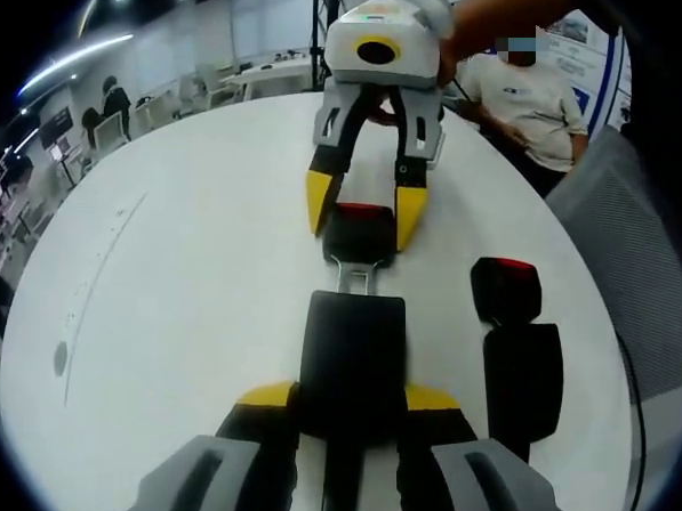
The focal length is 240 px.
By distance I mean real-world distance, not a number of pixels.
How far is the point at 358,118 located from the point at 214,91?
239.5cm

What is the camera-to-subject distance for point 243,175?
26.8cm

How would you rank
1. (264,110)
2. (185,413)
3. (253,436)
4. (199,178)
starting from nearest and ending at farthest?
(253,436) < (185,413) < (199,178) < (264,110)

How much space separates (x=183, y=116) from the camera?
9.242ft

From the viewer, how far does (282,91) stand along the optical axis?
215.3cm

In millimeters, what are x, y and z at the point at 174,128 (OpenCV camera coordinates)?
(-461, -364, 487)

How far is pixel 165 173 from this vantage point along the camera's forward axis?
0.299m

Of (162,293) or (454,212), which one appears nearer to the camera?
(162,293)

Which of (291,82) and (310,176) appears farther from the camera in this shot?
(291,82)

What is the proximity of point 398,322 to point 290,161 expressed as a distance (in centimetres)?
24.3

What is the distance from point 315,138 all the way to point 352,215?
0.070m

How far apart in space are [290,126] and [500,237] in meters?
0.361

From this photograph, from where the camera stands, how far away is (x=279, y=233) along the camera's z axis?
0.202 m

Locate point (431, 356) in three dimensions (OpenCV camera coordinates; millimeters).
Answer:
(57, 62, 134)

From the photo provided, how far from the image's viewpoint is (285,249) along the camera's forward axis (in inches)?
7.48

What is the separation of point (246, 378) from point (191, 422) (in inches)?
2.04

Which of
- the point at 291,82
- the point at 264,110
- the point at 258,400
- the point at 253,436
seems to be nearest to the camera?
the point at 253,436

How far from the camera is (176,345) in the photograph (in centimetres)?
13.6

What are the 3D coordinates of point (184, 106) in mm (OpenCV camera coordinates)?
(-2528, -2482, 2771)

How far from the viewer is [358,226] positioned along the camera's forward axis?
0.553ft

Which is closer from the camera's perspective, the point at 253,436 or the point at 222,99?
the point at 253,436

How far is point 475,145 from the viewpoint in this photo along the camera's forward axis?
0.350 meters

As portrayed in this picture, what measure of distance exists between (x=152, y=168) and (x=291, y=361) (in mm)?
437
